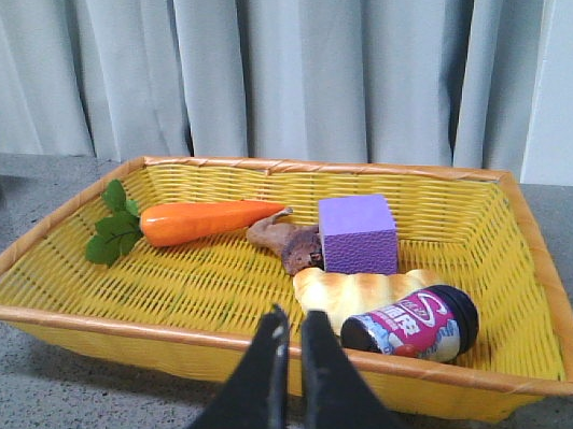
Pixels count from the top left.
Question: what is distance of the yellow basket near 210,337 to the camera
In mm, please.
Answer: Around 295 mm.

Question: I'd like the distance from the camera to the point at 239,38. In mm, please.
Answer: That's 665 mm.

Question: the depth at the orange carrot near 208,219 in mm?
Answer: 505 mm.

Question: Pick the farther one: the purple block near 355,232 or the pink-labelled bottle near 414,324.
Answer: The purple block.

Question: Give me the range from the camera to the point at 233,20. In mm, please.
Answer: That's 646 mm.

